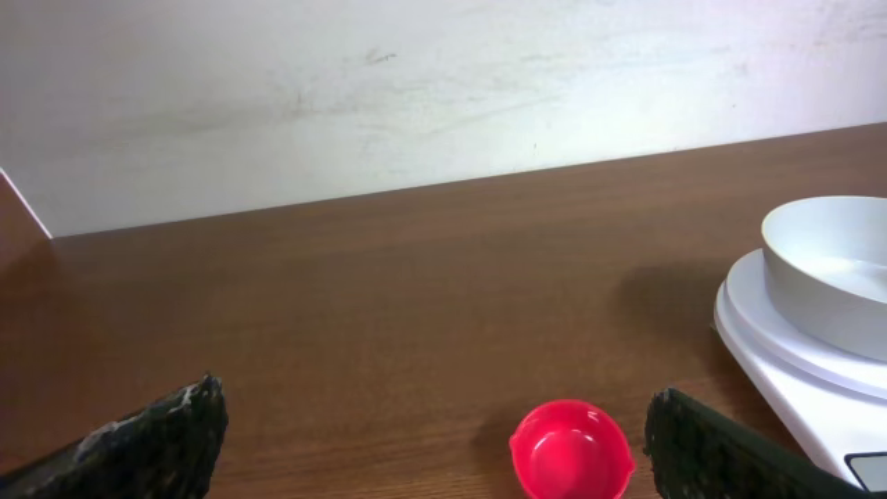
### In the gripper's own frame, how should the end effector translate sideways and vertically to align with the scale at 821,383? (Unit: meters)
Right: 0.209 m and down: 0.102 m.

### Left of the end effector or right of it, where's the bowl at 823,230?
Right.

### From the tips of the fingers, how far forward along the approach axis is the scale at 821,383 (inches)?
4.7 in.

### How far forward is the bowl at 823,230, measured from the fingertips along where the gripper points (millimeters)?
204 mm.

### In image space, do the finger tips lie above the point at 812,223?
No.

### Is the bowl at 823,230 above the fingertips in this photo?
Yes.

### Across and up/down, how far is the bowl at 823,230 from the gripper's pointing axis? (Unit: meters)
Right: 0.255 m and down: 0.047 m.

